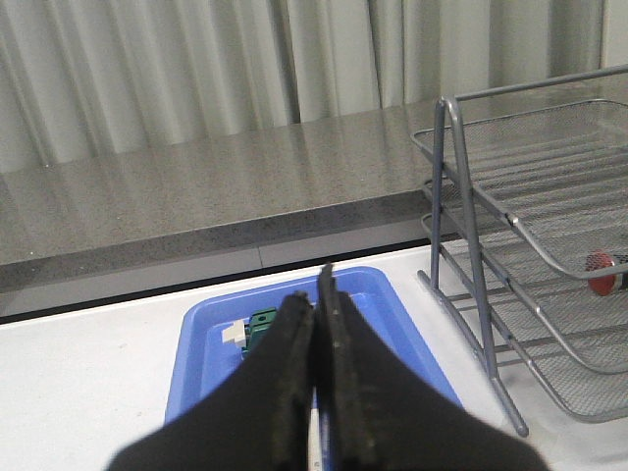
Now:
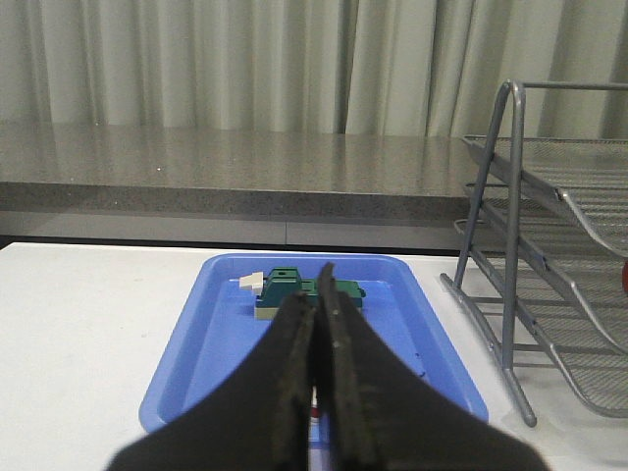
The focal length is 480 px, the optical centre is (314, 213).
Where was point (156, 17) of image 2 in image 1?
[79, 43]
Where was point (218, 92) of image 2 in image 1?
[162, 107]
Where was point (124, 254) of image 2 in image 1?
[103, 316]
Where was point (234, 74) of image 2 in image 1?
[174, 85]
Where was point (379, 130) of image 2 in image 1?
[333, 110]
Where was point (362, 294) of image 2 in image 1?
hidden
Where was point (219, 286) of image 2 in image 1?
[204, 336]
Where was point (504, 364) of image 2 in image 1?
[490, 373]
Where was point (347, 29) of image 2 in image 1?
[280, 16]
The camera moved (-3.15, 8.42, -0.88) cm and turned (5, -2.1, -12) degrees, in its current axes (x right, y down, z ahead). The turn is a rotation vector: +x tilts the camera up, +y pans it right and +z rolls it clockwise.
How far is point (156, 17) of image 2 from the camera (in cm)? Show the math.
Match in image 1: (79, 43)
Lens distortion: small
Corrected for the turn = (79, 43) rotated by (-5, 2.1, 12) degrees = (141, 50)
Shift in y = 50 - 17 = 33 px
Pixels from centre = 50 - 213 = -163 px
Depth = (focal length × move down - pixels from centre × move ahead) / shift = (480 × 8.42 - (-163) × (-0.88)) / 33 = (4041.6 - 143.44) / 33 = 3898.16 / 33 = 118.1 cm
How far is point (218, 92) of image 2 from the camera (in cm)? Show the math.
Match in image 1: (162, 107)
Lens distortion: small
Corrected for the turn = (162, 107) rotated by (-5, 2.1, 12) degrees = (204, 124)
Shift in y = 124 - 92 = 32 px
Pixels from centre = 124 - 213 = -89 px
Depth = (focal length × move down - pixels from centre × move ahead) / shift = (480 × 8.42 - (-89) × (-0.88)) / 32 = (4041.6 - 78.32) / 32 = 3963.28 / 32 = 123.9 cm
